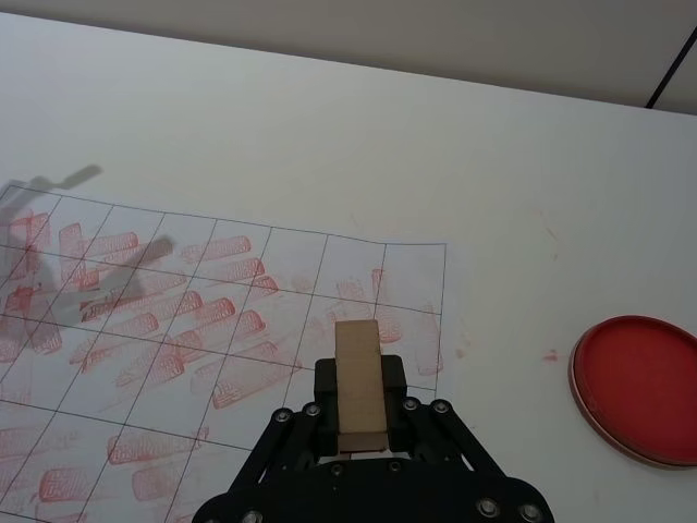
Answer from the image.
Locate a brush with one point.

Can't see any brush

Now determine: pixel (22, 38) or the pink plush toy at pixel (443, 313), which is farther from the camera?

Pink plush toy not found

Estimate depth: the stamp at pixel (358, 350).

6.4in

